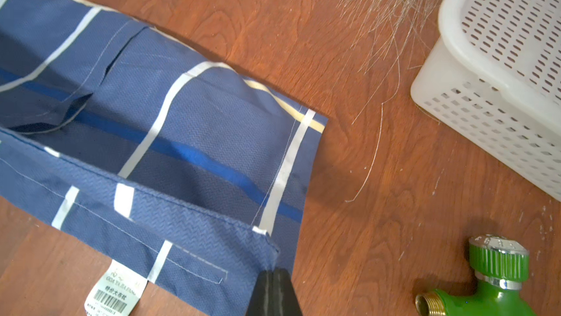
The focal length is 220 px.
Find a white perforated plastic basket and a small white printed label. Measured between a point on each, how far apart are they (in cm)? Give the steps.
White perforated plastic basket: at (505, 81), depth ≈ 14.3 cm
Small white printed label: at (116, 292), depth ≈ 19.8 cm
Offset in the image plane ≈ 33.4 cm
Depth offset = 19.8 − 14.3 = 5.5 cm
Distance = √(offset in the image plane² + depth offset²) = √(33.4² + 5.5²) = 33.8 cm
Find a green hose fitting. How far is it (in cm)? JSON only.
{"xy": [498, 258], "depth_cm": 18.5}
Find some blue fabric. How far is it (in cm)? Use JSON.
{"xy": [86, 110], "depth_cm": 20.9}
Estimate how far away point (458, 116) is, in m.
0.214
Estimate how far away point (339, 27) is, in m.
0.263
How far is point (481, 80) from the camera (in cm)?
16.2
